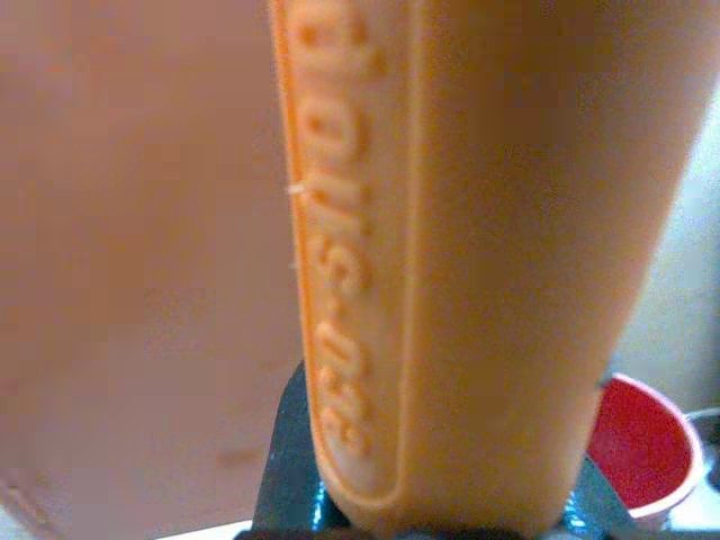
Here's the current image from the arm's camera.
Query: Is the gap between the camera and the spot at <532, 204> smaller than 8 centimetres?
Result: yes
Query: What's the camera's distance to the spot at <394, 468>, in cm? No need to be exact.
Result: 6 centimetres
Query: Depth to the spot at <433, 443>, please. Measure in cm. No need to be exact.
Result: 6 centimetres
